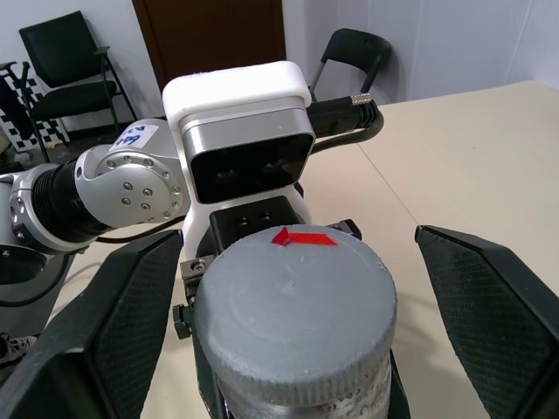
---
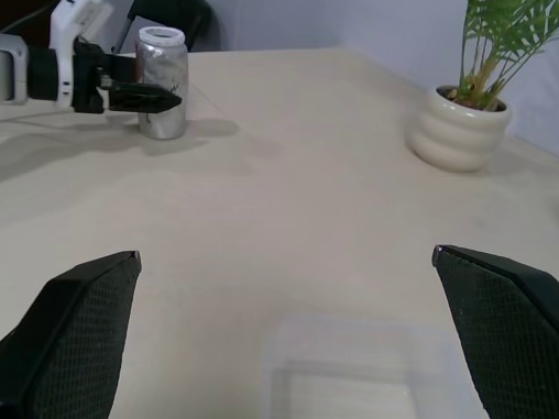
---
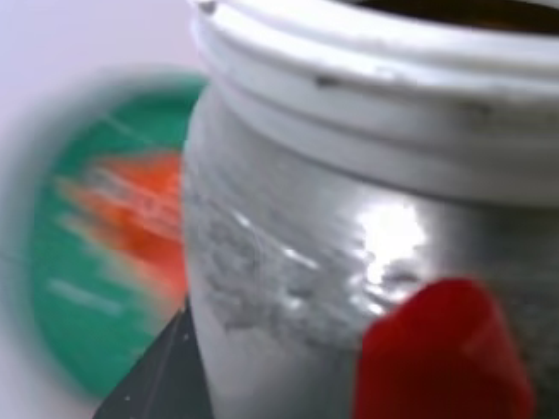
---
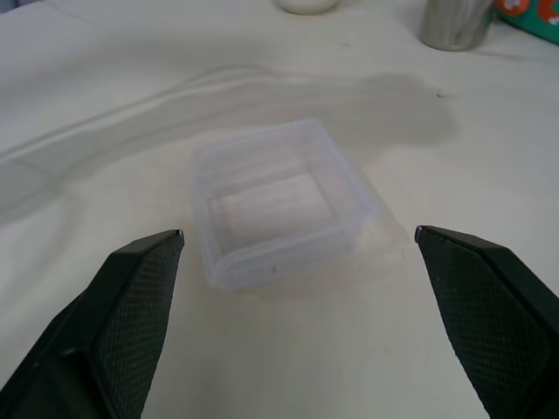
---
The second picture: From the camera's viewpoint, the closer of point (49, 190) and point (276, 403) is point (276, 403).
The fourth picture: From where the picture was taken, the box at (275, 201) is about 252 mm away.
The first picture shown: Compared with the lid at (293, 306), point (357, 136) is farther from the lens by 74 mm.
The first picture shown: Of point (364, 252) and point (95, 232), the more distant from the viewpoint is point (95, 232).
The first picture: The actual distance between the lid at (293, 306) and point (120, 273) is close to 37 mm.
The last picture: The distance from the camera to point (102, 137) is 327 mm.
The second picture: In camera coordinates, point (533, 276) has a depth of 77 mm.
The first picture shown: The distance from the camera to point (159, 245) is 83 mm.
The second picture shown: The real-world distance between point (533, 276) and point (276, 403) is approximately 190 mm.
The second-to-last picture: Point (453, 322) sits 58 mm from the camera.
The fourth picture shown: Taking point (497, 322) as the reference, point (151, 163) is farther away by 227 mm.
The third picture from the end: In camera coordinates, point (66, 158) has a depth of 421 mm.
